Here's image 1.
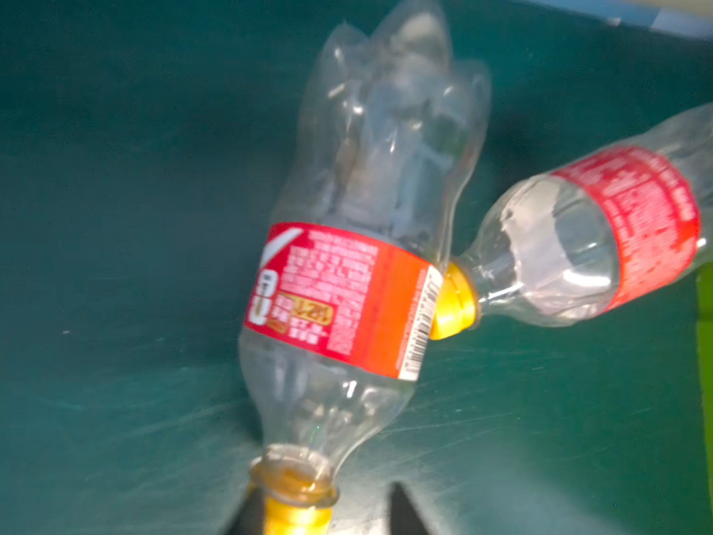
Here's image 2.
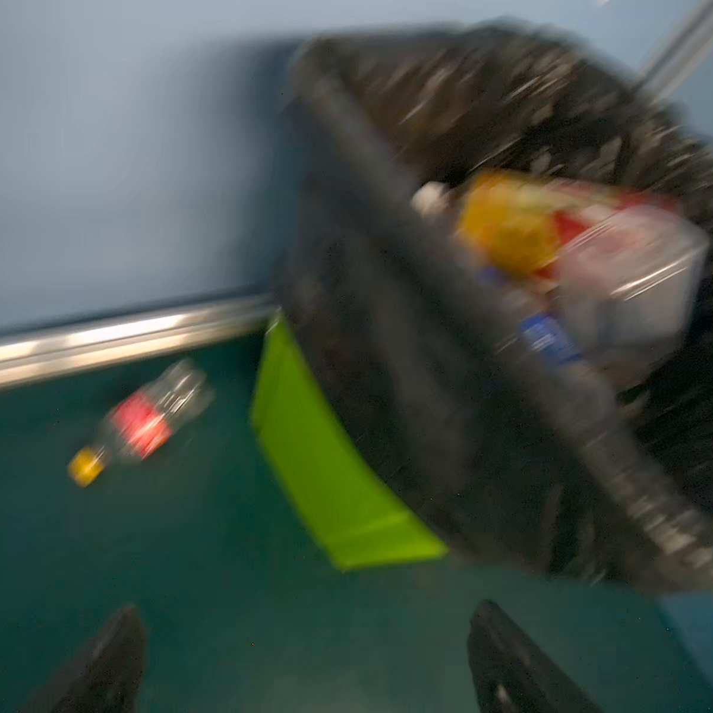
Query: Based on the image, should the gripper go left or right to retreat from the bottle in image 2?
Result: Right.
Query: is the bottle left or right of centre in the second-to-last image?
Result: Right.
